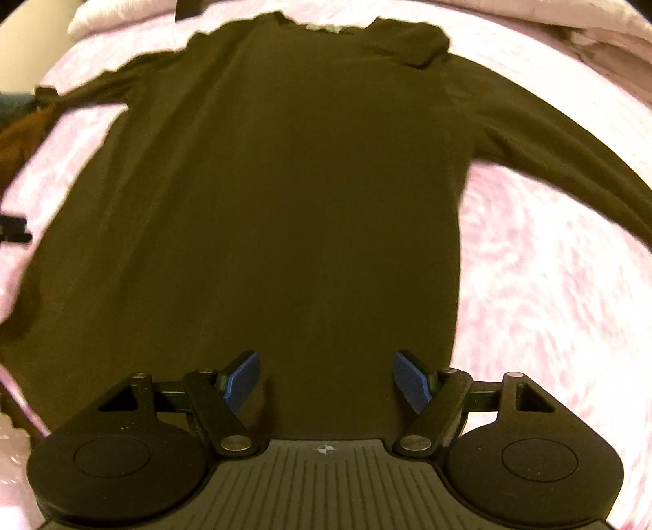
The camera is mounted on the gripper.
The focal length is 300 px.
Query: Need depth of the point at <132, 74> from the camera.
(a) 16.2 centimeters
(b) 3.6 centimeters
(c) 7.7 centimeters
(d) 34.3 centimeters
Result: d
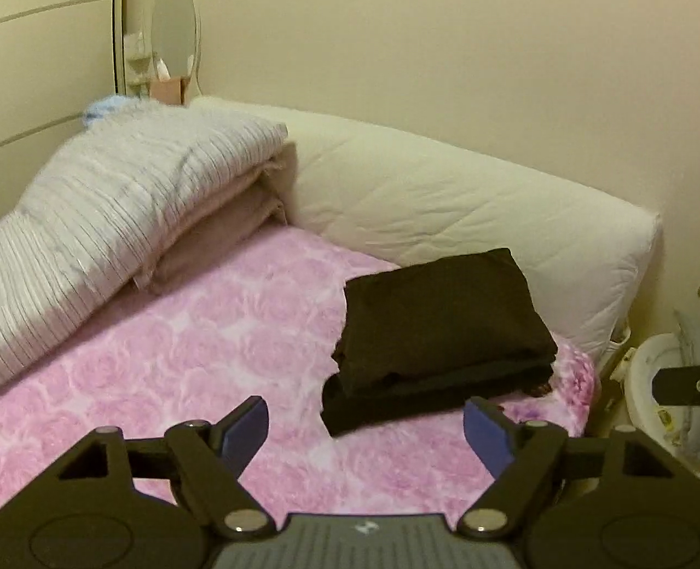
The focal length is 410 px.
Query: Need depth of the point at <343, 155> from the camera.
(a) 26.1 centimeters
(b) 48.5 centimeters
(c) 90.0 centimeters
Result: c
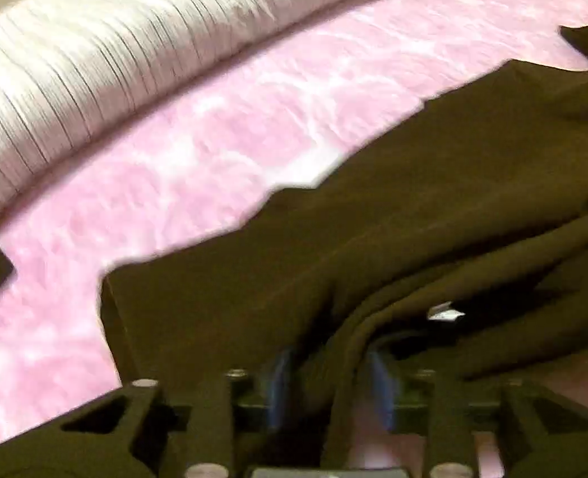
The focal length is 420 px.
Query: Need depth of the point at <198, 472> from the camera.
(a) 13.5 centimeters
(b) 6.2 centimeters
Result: b
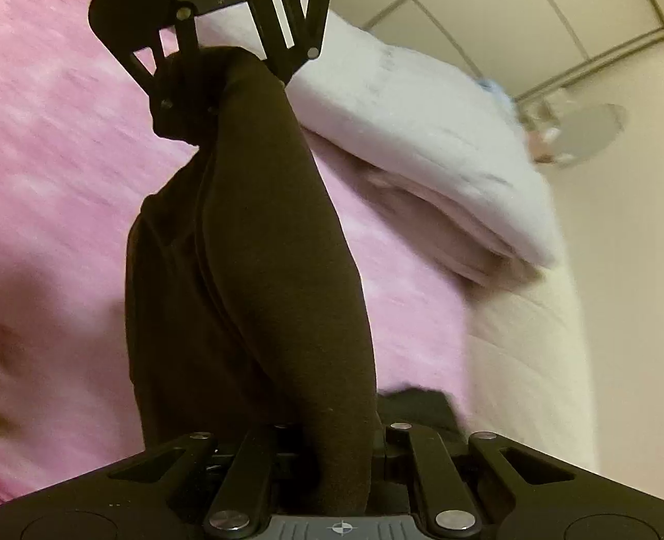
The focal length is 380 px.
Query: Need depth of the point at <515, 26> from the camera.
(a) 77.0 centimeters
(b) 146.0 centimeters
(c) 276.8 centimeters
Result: b
